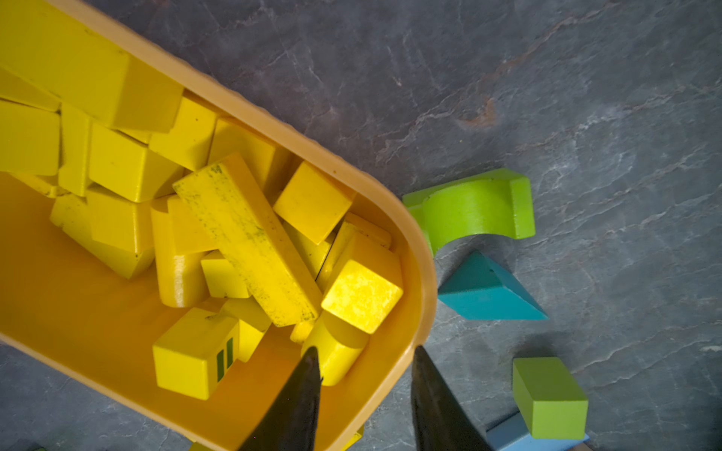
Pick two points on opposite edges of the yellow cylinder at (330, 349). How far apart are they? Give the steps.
True size ≈ 2.8 cm
Edges: (308, 336), (353, 363)
Size in pixels = √((353 − 308)² + (363 − 336)²) = 52 px
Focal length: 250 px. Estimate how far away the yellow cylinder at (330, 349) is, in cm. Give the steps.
Depth = focal length × true size ÷ size in pixels = 250 × 2.8 ÷ 52 = 13.5 cm
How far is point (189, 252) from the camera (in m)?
0.138
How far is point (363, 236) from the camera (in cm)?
13.5
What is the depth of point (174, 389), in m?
0.133
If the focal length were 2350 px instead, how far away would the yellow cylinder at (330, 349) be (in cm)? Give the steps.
Depth = focal length × true size ÷ size in pixels = 2350 × 2.8 ÷ 52 = 126.5 cm
